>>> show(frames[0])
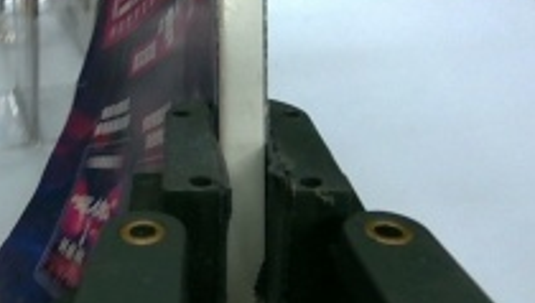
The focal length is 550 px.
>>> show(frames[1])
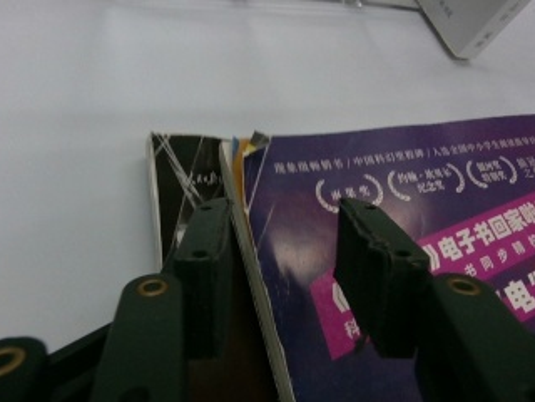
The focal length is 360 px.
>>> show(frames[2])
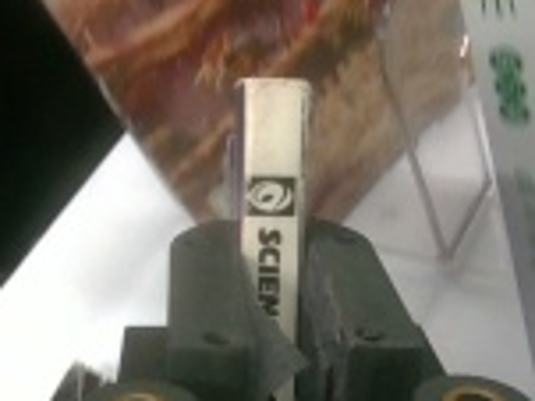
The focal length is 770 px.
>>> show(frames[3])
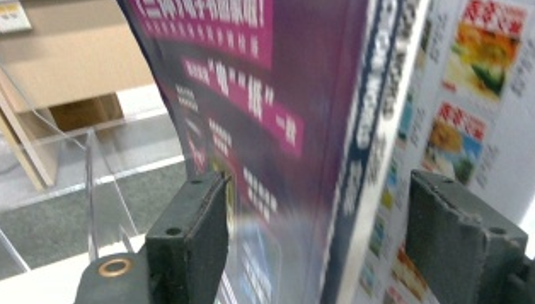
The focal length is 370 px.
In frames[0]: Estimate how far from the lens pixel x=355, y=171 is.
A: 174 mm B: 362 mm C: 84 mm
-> B
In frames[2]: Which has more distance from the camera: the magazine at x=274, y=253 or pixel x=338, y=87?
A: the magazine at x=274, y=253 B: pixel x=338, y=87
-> B
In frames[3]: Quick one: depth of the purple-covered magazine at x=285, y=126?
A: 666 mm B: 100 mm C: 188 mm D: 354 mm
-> B
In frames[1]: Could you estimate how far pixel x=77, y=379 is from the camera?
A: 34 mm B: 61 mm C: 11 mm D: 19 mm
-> B
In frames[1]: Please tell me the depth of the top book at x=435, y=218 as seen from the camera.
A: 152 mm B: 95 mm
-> A
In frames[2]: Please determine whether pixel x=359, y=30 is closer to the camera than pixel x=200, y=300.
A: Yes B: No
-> B
